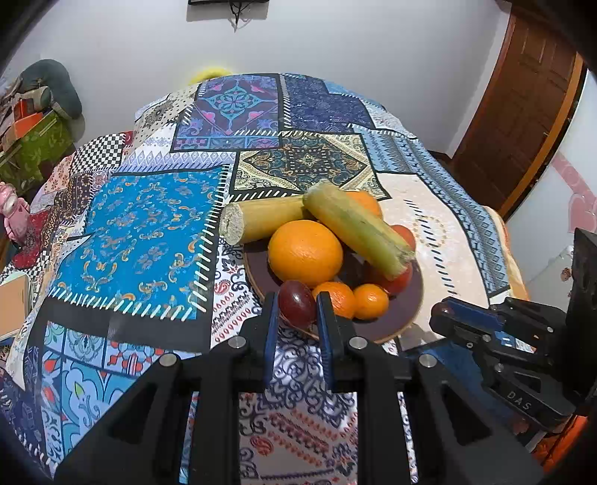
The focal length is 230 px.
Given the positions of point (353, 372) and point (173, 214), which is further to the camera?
point (173, 214)

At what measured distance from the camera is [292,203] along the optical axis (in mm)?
213

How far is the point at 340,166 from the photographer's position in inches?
14.19

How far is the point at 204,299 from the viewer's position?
18.0 centimetres

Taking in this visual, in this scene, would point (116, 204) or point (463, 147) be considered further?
point (463, 147)

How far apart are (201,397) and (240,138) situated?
40.4 centimetres

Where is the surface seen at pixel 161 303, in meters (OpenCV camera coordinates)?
(-0.120, 0.054, 0.168)

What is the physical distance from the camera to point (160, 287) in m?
0.177

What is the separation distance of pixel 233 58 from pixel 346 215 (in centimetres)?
123.2

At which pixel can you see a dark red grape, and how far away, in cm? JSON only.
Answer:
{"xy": [297, 303], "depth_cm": 11.3}

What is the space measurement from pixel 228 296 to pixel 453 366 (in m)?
0.236

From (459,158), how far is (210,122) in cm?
221.7

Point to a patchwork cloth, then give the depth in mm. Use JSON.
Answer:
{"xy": [149, 231], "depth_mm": 215}

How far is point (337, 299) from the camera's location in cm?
16.2

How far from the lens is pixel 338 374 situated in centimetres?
6.6

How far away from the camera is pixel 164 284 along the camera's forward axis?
179 mm

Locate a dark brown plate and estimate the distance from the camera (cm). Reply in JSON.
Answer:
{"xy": [405, 310], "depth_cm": 19.8}

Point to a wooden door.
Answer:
(522, 105)

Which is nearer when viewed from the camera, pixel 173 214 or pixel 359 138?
pixel 173 214

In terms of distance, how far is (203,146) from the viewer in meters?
0.351

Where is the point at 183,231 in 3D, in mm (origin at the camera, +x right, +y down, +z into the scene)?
(-122, -9, 220)
